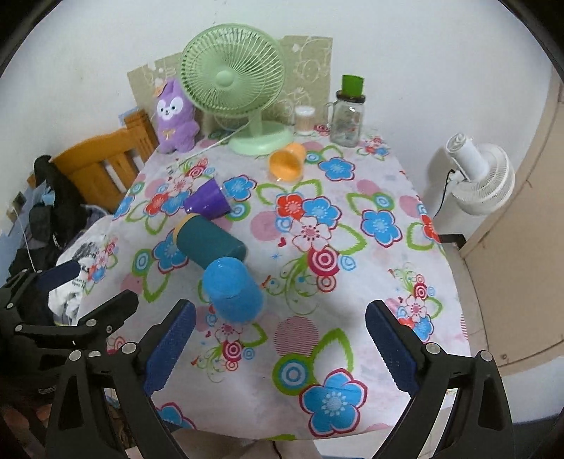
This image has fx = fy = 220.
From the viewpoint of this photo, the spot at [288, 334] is 10.6 in away.
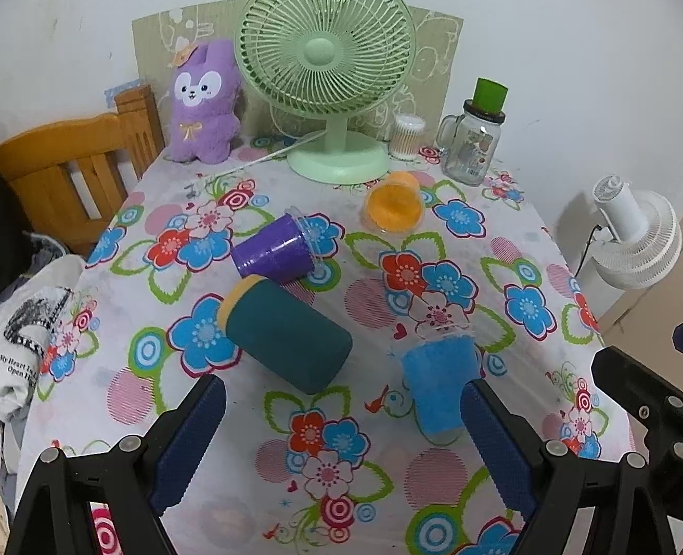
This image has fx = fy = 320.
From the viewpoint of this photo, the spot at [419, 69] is 19.3 in away.
